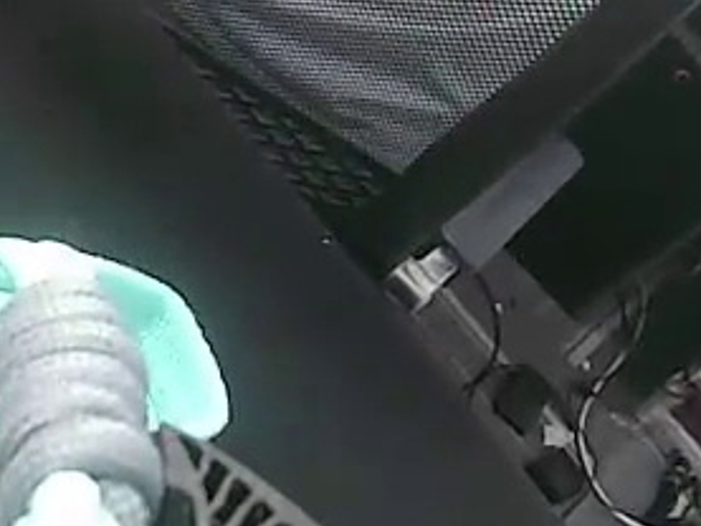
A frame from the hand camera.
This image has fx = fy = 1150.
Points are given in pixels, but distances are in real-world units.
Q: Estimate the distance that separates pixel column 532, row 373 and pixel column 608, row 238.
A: My estimate is 18.6 cm.
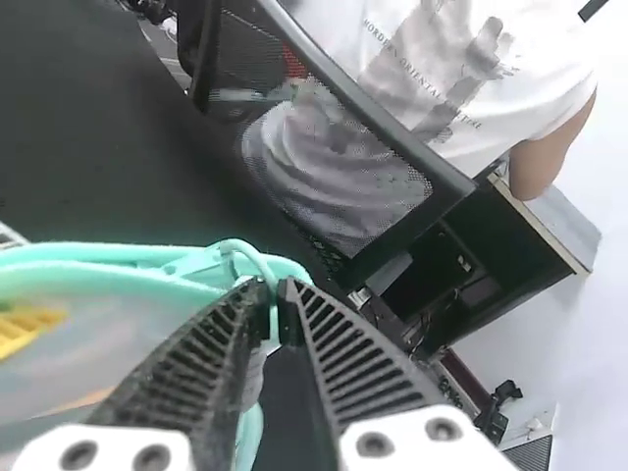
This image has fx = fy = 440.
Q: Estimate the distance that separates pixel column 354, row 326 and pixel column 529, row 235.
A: My estimate is 123.7 cm.
